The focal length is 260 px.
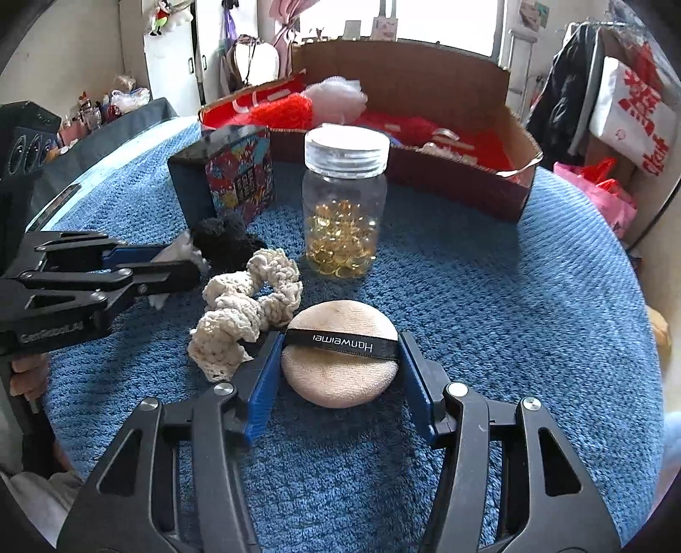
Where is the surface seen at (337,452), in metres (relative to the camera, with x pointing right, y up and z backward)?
(0.000, -0.075, -0.090)

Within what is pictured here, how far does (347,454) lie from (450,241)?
15.2cm

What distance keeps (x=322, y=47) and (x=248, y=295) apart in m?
0.46

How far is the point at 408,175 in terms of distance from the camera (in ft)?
0.68

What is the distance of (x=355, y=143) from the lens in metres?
0.11

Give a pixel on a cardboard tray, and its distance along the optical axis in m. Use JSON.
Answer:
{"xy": [463, 191], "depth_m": 0.193}

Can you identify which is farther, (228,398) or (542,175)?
(542,175)

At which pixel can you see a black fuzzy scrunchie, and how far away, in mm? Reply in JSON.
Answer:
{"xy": [224, 242], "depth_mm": 139}

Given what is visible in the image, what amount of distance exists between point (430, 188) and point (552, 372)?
0.17 m

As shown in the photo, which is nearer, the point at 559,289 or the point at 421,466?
the point at 421,466

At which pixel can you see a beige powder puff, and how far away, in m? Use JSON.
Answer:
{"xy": [340, 374], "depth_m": 0.101}

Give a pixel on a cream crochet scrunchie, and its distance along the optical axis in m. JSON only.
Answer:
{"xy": [242, 306], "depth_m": 0.109}

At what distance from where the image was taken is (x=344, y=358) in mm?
106

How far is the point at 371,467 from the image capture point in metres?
0.09

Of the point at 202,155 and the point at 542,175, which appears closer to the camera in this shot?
the point at 202,155

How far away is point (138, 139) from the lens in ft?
1.44

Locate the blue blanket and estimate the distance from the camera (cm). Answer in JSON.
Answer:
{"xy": [489, 297], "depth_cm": 14.4}

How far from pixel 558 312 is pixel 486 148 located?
0.906ft

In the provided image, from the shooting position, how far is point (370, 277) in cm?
15.5

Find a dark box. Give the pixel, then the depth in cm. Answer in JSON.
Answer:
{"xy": [225, 179], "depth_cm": 14.7}

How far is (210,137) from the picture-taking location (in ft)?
0.50

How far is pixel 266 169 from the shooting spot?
0.610 ft

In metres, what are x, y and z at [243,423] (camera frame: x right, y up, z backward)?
(-0.029, -0.046, -0.067)
